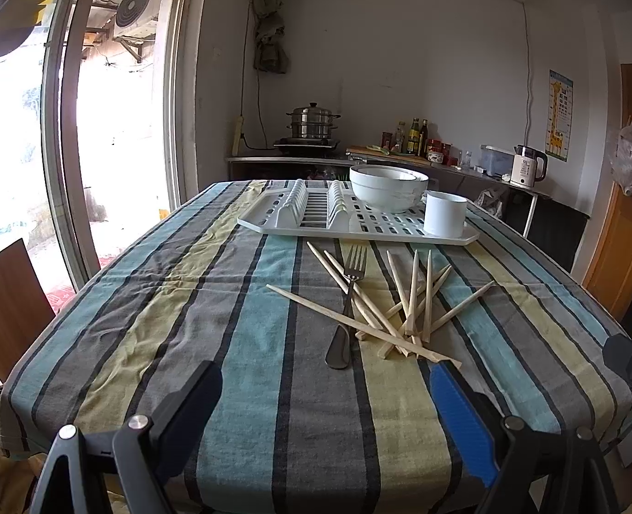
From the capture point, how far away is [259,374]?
0.183 m

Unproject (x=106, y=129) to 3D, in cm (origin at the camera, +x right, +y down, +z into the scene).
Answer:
(-191.4, -122.0, 187.1)

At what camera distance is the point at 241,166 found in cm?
157.7

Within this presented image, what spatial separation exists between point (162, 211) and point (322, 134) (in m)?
0.972

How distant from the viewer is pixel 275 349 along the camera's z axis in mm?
207

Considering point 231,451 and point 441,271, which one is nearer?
point 231,451

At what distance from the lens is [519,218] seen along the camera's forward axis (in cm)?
148.7

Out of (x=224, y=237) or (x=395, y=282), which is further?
(x=224, y=237)

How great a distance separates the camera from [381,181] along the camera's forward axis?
467 mm

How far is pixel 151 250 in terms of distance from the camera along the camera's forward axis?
14.38 inches

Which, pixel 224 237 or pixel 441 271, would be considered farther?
pixel 224 237

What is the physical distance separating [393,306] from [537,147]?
2070 mm

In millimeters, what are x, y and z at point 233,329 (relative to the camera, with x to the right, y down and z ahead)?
(-70, 60, 226)

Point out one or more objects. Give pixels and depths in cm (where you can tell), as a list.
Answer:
- white dish rack (283,216): 40.9 cm
- striped tablecloth (237,318): 23.9 cm
- metal fork (350,299): 26.7 cm
- wooden chair (2,299)
- white cup (445,214): 39.8 cm

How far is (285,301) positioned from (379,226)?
9.62 inches

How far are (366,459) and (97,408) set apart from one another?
0.602 feet

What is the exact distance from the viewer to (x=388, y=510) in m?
0.109

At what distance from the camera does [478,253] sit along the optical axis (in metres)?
0.400
